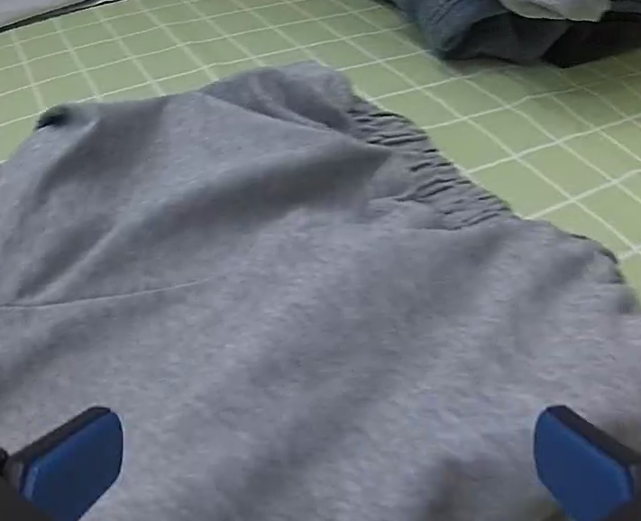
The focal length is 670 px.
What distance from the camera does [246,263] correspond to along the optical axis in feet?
0.88

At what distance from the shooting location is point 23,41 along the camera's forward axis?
19.91 inches

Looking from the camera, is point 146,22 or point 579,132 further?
point 146,22

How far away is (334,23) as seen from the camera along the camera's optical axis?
0.53 m

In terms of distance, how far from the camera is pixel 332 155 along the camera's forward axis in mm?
305

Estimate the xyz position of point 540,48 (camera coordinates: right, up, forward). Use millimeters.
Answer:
(164, 158, 465)

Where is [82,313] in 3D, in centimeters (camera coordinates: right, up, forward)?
(-9.0, -2.0, 24.2)

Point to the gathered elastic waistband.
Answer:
(416, 158)

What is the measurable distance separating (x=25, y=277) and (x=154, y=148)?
0.09 meters

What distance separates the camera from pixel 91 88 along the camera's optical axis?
43.5 centimetres

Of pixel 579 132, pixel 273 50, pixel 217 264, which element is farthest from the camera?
pixel 273 50

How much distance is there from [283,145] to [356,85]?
0.15m

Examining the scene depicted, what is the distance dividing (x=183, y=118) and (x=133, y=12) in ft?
0.93

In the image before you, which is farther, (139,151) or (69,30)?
(69,30)

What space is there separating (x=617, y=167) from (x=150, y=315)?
287 mm

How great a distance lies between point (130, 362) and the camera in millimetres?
235

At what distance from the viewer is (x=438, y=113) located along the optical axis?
41.4 centimetres

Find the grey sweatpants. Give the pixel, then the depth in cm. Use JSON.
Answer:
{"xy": [231, 271], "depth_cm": 26.5}

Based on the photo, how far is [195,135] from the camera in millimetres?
314
